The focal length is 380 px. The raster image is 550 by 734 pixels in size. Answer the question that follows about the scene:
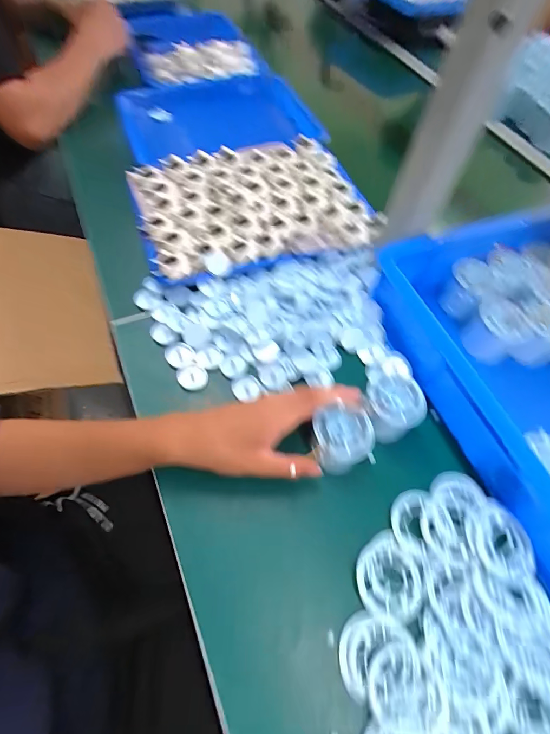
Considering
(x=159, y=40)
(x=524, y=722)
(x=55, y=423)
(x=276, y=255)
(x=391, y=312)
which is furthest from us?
(x=159, y=40)

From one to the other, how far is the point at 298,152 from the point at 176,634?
693 mm

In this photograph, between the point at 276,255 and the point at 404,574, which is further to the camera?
the point at 276,255

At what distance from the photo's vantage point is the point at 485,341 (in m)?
0.46

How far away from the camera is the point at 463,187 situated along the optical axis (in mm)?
818

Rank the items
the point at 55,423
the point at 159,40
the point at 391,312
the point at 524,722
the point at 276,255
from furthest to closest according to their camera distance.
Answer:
the point at 159,40
the point at 276,255
the point at 391,312
the point at 55,423
the point at 524,722

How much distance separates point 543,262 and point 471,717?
0.48 m

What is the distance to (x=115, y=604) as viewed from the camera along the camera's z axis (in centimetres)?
42.3

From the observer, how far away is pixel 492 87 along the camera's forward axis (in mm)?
334

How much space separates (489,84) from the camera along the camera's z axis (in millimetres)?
331

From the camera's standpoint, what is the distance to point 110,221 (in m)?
0.77

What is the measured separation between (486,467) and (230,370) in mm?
288

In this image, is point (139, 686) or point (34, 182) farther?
point (34, 182)

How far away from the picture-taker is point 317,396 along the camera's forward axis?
13.65 inches

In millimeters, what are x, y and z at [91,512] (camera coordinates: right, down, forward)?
(-253, 200, 525)

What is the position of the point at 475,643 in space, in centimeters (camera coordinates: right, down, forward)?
(15.9, 21.8, 30.5)

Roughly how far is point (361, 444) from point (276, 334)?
0.551 feet

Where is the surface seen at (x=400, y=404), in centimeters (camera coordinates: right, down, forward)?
(12.4, 3.6, 37.9)

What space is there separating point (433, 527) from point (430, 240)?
0.32 metres

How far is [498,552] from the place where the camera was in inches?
13.56

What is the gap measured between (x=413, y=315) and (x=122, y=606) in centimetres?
46.0

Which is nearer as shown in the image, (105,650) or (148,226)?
(105,650)

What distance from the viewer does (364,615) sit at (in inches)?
12.86
